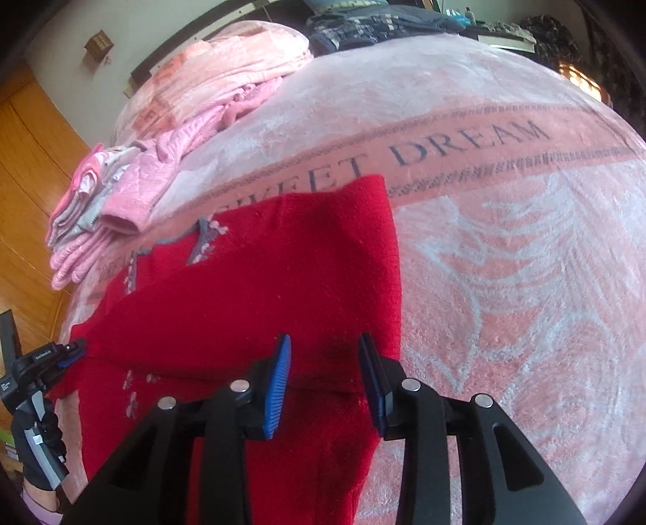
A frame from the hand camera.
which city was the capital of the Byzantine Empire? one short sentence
Constantinople was the capital of the Byzantine Empire.
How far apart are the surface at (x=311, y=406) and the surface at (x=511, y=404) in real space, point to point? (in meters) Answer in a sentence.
distance from the surface at (x=311, y=406) to the surface at (x=511, y=404) is roughly 0.113 metres
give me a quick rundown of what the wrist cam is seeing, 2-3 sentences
A bed with a pale pink patterned cover fills most of the view, with a garment spread on it in front of the gripper's open jaws. Folded clothes are piled along the far and left sides of the bed. Another gripper and a gloved hand show at the lower left.
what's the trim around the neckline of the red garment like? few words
Grey edging with small pale flowers
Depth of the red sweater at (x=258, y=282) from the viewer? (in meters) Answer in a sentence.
In camera coordinates, the red sweater at (x=258, y=282) has a depth of 0.173 metres.
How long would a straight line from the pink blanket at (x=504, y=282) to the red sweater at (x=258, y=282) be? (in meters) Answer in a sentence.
From the pink blanket at (x=504, y=282) to the red sweater at (x=258, y=282) it is 0.166 metres.
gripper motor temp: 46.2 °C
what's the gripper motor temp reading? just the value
46.2 °C
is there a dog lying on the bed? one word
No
